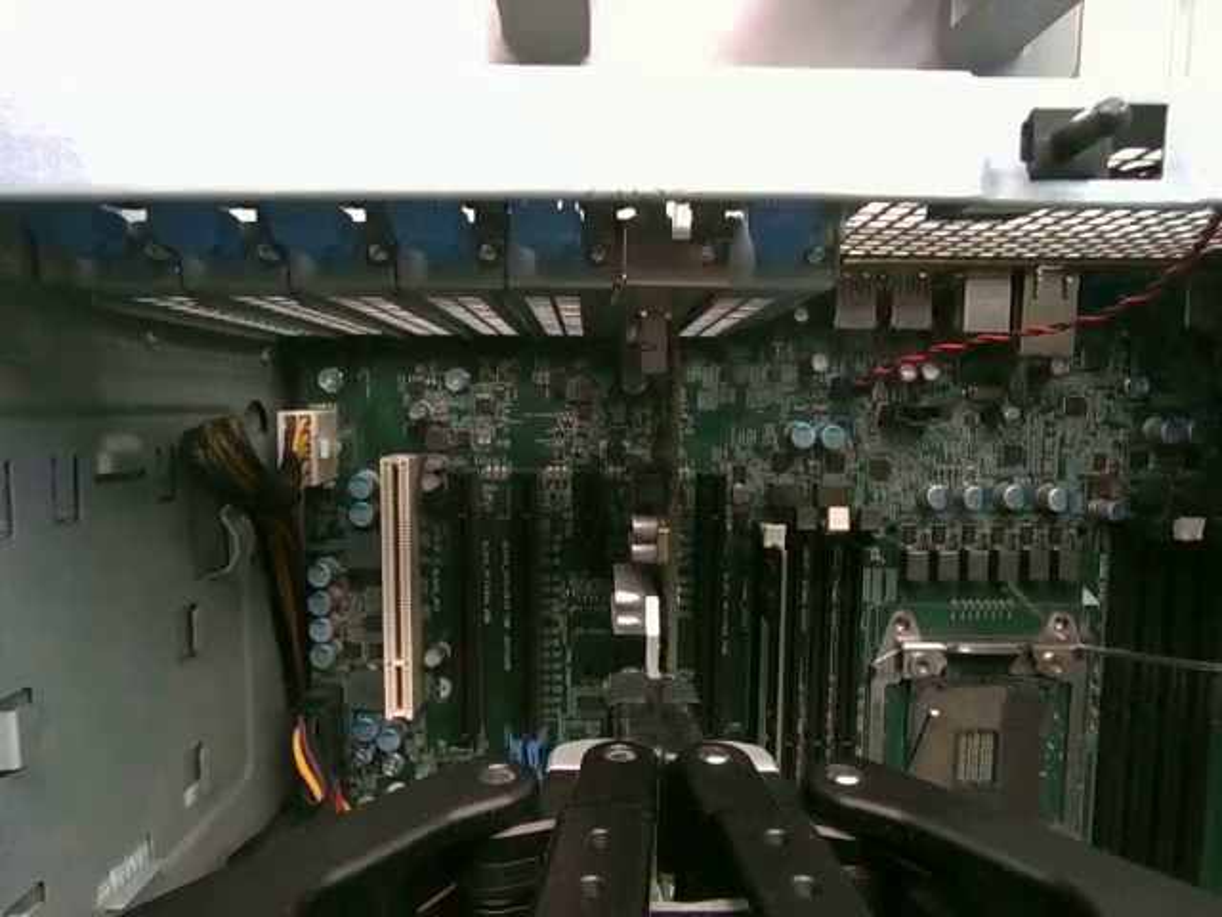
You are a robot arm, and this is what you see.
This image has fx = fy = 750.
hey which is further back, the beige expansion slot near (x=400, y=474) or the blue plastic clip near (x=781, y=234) the beige expansion slot
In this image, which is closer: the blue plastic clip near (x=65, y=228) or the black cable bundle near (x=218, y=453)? the blue plastic clip
